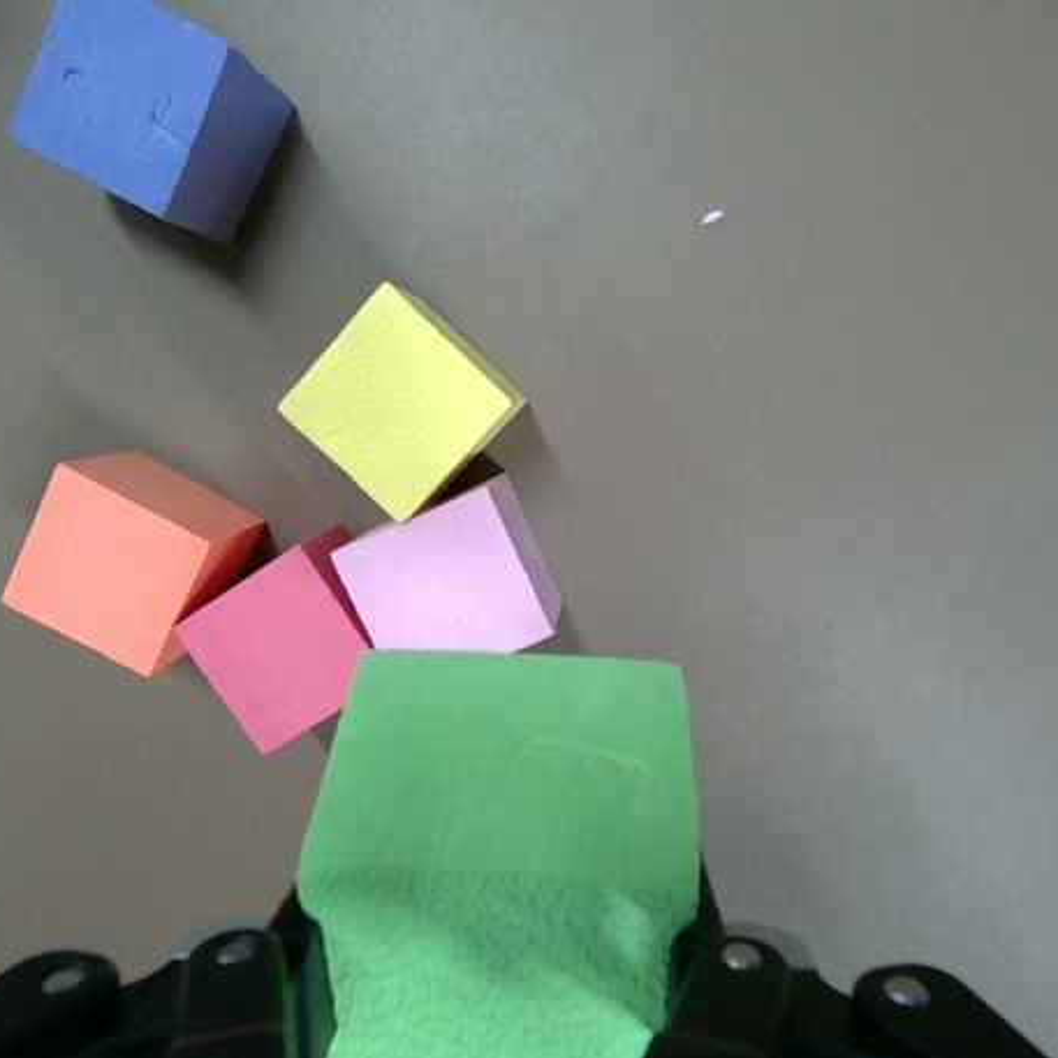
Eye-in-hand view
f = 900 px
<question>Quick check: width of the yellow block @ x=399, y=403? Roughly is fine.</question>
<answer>about 0.06 m</answer>
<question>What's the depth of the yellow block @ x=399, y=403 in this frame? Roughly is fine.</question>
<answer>about 0.31 m</answer>
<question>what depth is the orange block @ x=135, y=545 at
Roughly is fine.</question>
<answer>about 0.33 m</answer>
